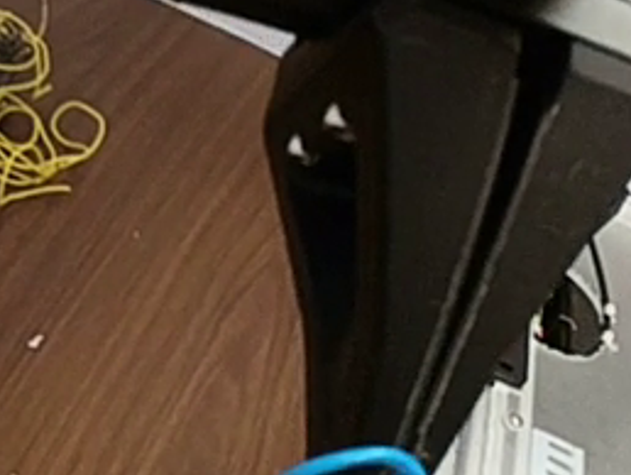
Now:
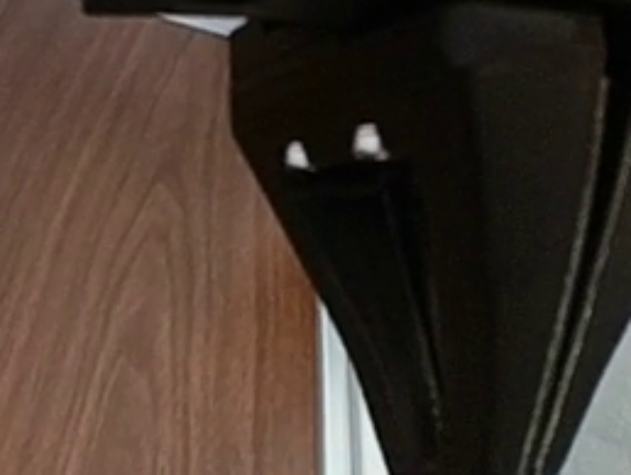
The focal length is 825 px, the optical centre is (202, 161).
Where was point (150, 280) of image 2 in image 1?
[260, 305]
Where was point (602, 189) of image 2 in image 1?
moved
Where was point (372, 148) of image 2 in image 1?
moved
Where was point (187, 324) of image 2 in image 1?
[283, 349]
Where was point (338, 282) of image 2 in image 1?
moved
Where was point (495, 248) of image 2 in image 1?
moved
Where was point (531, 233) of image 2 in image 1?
moved
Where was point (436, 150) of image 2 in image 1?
moved
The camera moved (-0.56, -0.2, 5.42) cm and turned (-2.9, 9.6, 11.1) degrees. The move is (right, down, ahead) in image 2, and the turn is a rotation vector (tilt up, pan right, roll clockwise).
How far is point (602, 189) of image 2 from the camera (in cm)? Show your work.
Same point in image 1: it moved, so can't triangulate
Depth: about 8.7 cm
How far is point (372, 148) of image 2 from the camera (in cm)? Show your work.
Same point in image 1: it moved, so can't triangulate
Depth: about 10.2 cm
